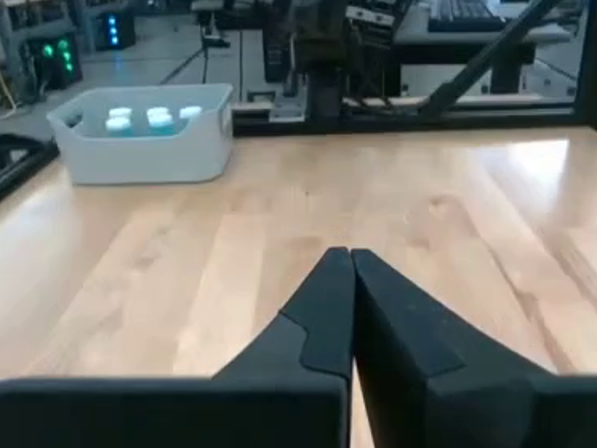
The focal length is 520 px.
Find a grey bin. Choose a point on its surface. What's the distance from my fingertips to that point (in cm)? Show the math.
Where the fingertips would meet: at (353, 275), depth ≈ 11.0 cm
Grey bin: at (181, 157), depth ≈ 56.9 cm
Forward = object depth − fingertip depth = 56.9 − 11.0 = 45.9 cm
Right of the fingertips ≈ -14.6 cm
Down from the fingertips ≈ -4.8 cm
Total distance = √(forward² + right² + down²) = √(45.9² + (-14.6)² + (-4.8)²) = 48.4 cm
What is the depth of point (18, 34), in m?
4.094
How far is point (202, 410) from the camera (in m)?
0.035
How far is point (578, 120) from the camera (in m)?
0.706
